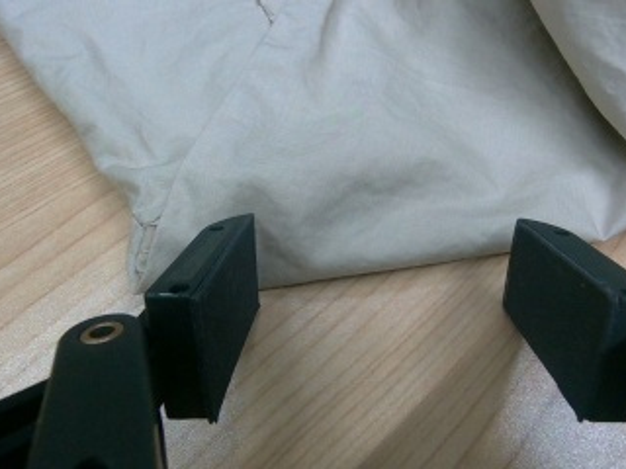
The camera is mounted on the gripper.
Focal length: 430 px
what is distance of the spot at pixel x=552, y=151 to the camera
Roughly is fine.
=> Around 11 cm.
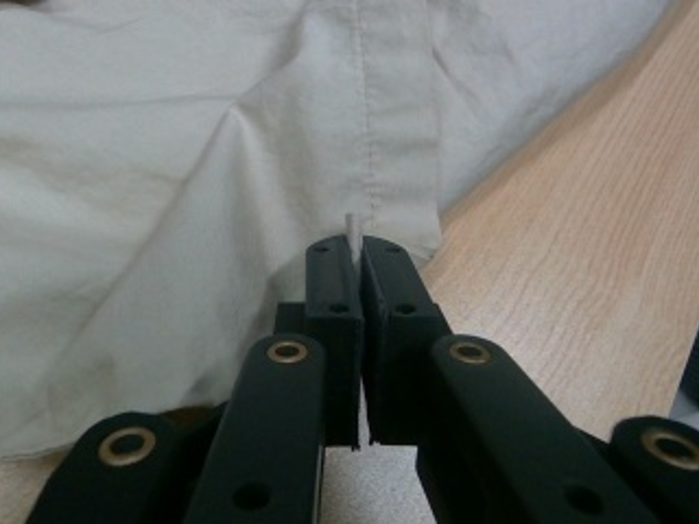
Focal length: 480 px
what is distance of the spot at pixel x=617, y=298 to the camera
Roughly is fine.
=> Around 14 cm.
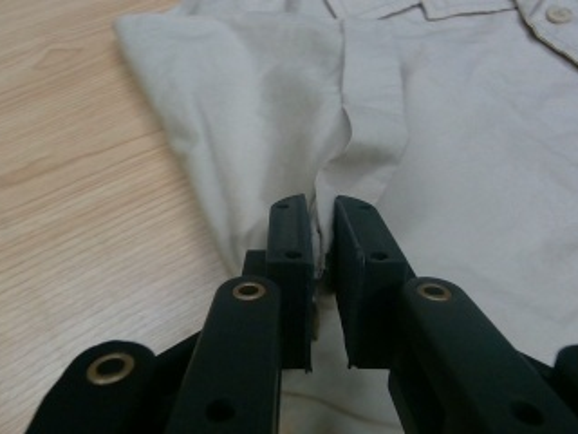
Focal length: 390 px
what is distance of the spot at pixel x=468, y=261 to the camera
Roughly is fine.
=> Around 13 cm.
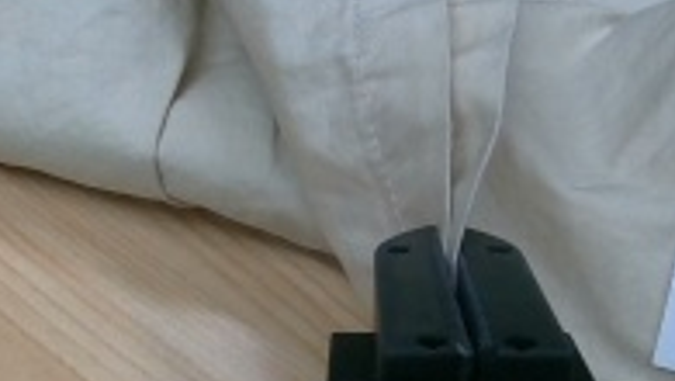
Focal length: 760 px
what is distance of the spot at pixel x=268, y=154 to the camera
Roughly is fine.
=> Around 17 cm.
